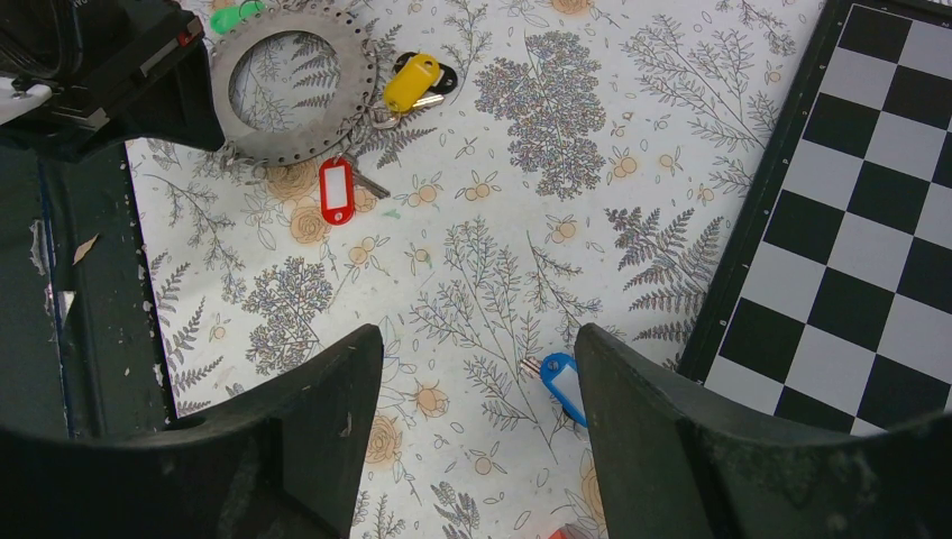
1. Suppose someone nudged the red-tagged key seen at x=335, y=171 farther from the gripper. In the camera's view, would it shift right or left?
Left
2. If y counts upward from the bottom of the image, does min(y of the yellow-tagged key seen at x=418, y=75, y of the red-tagged key seen at x=335, y=171) equal the y of the yellow-tagged key seen at x=418, y=75?
No
